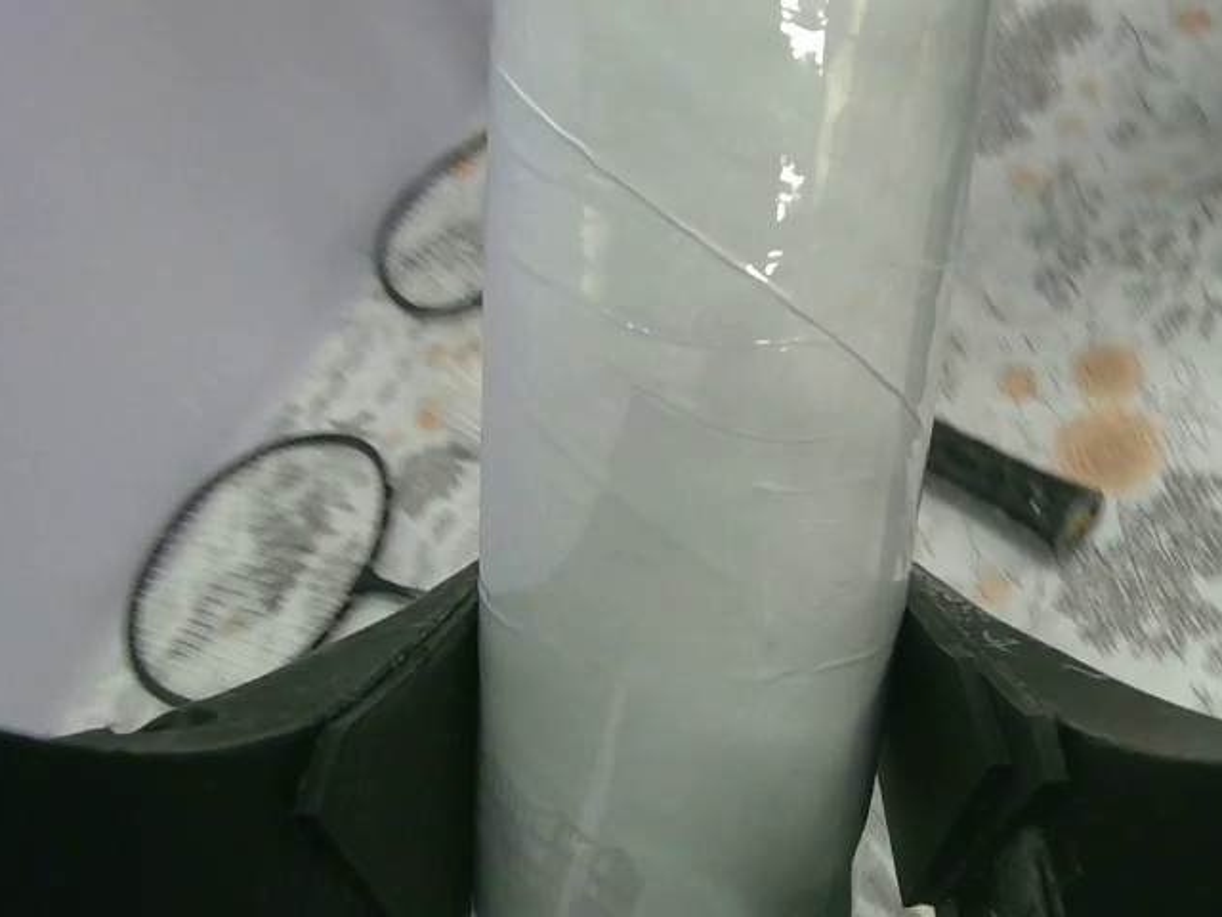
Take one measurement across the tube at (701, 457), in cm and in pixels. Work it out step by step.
True span ≈ 5.3 cm
Endpoints: (484, 454), (923, 461)
Span in the image = sqrt((923 - 484)^2 + (461 - 454)^2) = 439 px
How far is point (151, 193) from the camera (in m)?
0.571
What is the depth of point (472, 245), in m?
0.648
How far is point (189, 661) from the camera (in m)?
0.519
